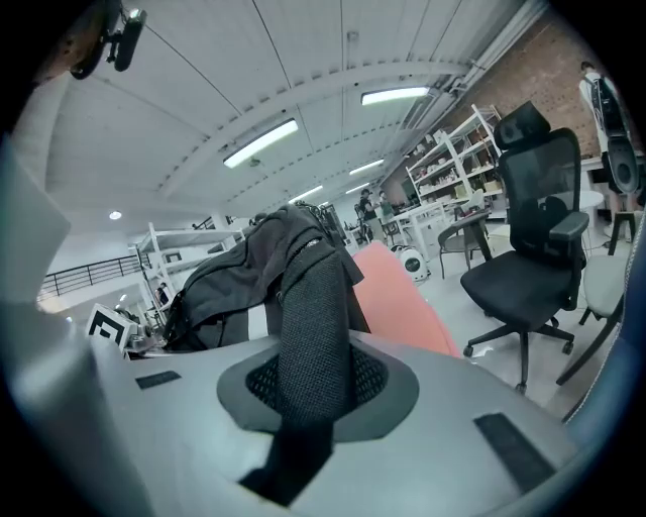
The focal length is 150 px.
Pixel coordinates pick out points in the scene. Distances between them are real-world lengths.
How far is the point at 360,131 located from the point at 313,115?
152.3cm

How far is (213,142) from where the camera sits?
1.59m

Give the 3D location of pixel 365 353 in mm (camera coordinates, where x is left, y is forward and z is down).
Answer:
(-26, 82, 60)

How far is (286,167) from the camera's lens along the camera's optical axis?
345.0 centimetres

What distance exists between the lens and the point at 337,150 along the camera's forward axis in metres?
3.58

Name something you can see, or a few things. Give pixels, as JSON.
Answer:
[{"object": "seat", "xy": [408, 304]}]

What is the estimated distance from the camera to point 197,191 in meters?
2.56

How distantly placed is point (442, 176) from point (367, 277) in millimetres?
4624

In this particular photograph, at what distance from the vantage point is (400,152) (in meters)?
4.56

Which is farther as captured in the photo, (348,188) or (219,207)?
(348,188)

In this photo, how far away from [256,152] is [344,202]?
3904 mm

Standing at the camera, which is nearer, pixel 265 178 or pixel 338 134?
pixel 338 134

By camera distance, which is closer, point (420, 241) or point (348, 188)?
point (420, 241)

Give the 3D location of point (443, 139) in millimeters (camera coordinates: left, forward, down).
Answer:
(-2550, 2239, -2474)

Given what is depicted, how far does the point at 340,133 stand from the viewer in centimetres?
286.5

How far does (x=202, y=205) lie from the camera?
305.4 cm

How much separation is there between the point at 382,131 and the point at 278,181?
3130mm

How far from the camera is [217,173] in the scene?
7.916 feet
